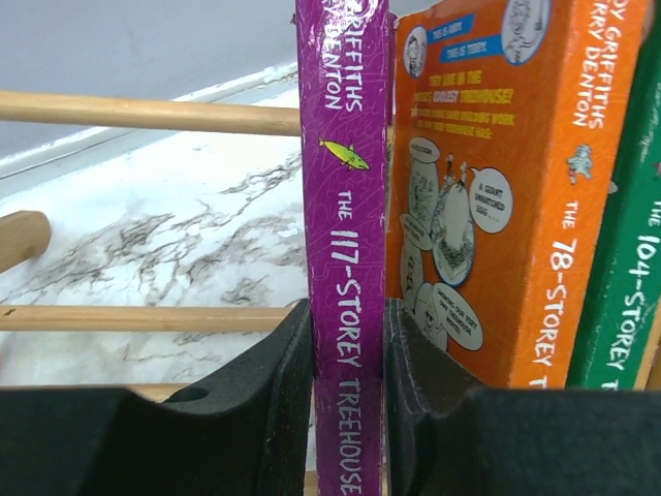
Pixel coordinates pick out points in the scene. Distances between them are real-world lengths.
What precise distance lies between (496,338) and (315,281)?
0.067 metres

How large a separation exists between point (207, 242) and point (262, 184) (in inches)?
2.59

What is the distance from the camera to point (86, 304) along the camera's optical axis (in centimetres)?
32.0

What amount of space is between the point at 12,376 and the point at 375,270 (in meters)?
0.280

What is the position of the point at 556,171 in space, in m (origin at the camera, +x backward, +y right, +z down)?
(-0.122, 0.064, -0.022)

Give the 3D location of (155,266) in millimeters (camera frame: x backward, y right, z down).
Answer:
(-335, -125, 13)

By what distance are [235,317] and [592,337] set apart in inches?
7.93

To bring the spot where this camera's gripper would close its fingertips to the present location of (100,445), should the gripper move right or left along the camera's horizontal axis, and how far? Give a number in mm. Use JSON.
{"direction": "left", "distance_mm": 24}

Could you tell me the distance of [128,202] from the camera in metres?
0.358

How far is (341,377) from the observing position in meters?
0.134

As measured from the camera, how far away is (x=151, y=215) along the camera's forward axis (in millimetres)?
354

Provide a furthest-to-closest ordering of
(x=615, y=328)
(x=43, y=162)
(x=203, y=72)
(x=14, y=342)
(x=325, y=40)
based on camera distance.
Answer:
(x=203, y=72) → (x=43, y=162) → (x=14, y=342) → (x=615, y=328) → (x=325, y=40)

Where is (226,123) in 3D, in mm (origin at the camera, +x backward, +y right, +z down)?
(-242, -54, -66)

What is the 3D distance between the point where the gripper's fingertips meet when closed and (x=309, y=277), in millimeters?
28

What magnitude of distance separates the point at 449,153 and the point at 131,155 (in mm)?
296

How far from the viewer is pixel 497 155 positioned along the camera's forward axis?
0.142 meters

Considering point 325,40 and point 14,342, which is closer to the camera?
point 325,40

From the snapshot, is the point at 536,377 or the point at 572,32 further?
the point at 536,377

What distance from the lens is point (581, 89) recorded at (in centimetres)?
11.5

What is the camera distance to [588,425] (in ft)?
0.099

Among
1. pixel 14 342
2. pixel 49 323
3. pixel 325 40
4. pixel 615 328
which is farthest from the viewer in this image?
pixel 14 342

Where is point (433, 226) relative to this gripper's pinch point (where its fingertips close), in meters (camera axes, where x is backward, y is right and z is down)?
(-0.037, 0.036, -0.029)

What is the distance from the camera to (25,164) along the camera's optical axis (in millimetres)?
371

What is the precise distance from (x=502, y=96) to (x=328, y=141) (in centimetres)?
6.3

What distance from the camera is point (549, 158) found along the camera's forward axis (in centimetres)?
12.1

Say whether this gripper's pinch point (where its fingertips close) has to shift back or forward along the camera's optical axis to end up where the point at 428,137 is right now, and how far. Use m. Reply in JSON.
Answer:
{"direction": "forward", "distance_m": 0.037}

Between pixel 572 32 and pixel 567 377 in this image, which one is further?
pixel 567 377
